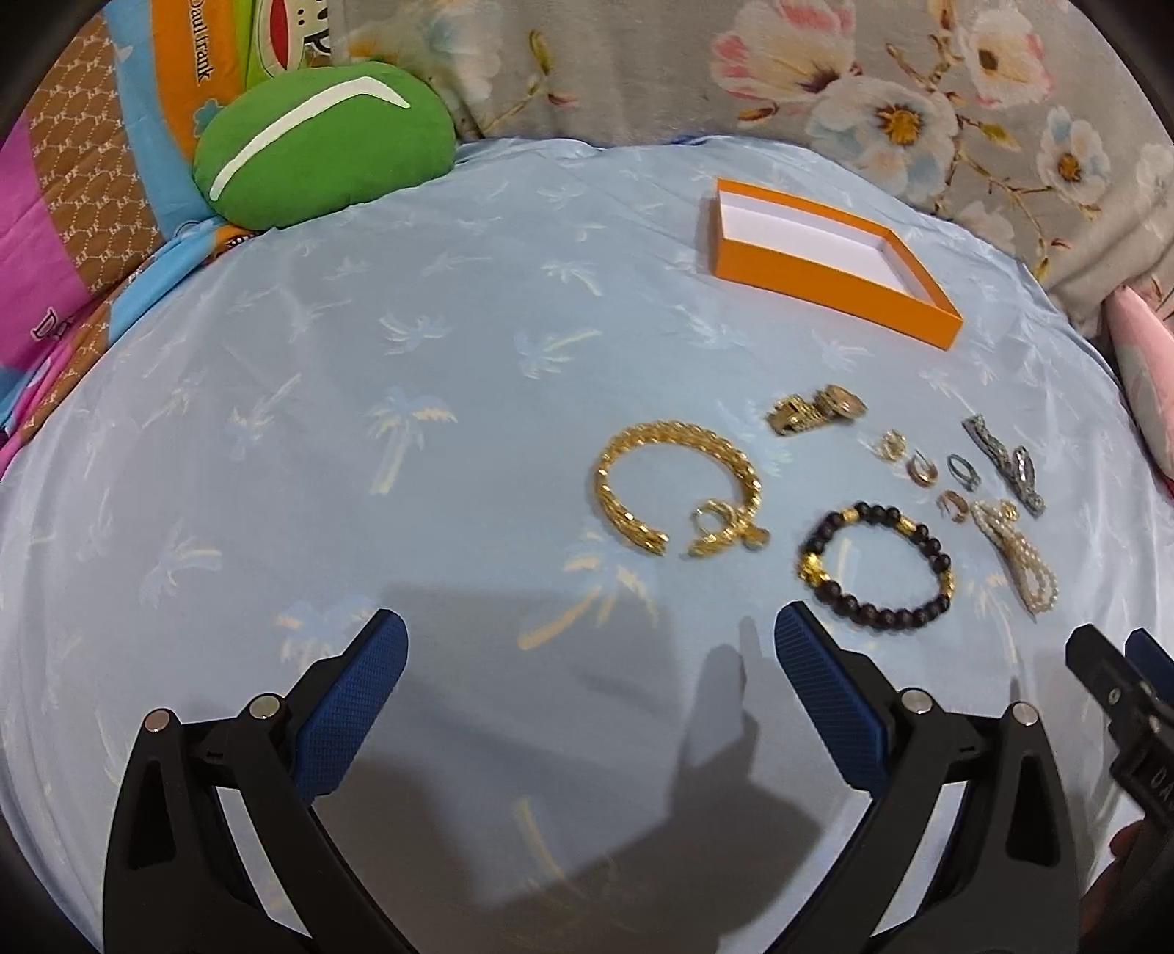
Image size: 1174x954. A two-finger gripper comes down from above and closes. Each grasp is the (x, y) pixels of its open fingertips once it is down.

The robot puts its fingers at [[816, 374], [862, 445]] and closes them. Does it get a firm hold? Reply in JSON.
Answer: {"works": true}

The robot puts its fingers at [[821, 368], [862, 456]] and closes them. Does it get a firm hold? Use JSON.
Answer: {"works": true}

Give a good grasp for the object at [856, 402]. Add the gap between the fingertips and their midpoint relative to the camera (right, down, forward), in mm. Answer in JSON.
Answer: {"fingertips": [[818, 382], [863, 438]], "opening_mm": 41, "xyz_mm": [126, -34, 198]}

